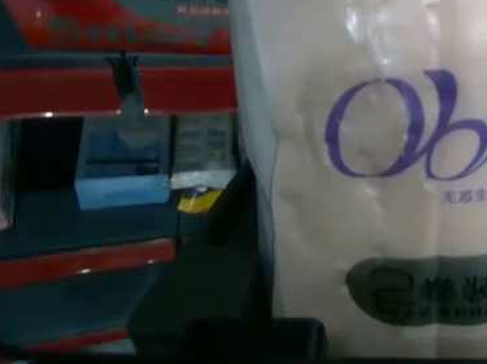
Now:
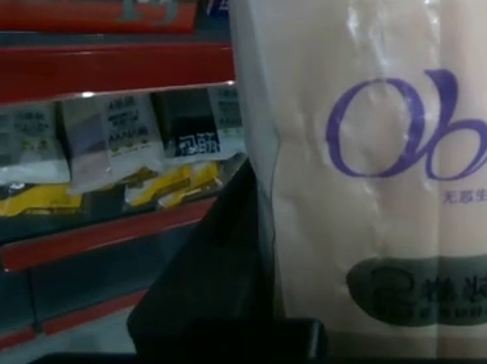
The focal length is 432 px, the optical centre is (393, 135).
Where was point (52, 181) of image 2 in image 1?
[225, 187]
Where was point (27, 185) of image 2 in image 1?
[207, 189]
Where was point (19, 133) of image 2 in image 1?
[206, 146]
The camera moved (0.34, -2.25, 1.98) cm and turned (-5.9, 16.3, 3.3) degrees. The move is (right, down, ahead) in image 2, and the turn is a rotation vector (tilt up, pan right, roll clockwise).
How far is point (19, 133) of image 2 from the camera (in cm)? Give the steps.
Same point in image 1: (206, 146)
Lens distortion: small
With the camera's turn undone = (206, 146) rotated by (5.9, -16.3, -3.3) degrees = (34, 116)
Disparity in y = 116 - 133 = -17 px
Pixels from centre = 116 - 135 = -19 px
Depth = (focal length * move down - pixels from centre * move ahead) / disparity = (432 * (-2.25) - (-19) * 1.98) / (-17) = (-972 - (-37.62)) / (-17) = -934.38 / (-17) = 55.0 cm
